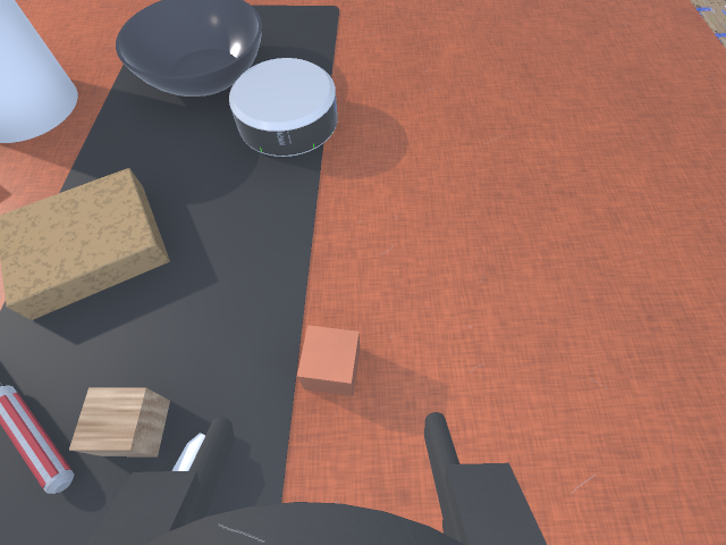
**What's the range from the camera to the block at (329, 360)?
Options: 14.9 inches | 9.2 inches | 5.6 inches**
9.2 inches

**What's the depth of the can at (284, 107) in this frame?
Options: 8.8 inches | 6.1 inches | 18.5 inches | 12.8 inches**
12.8 inches

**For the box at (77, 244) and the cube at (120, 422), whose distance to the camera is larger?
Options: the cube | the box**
the box

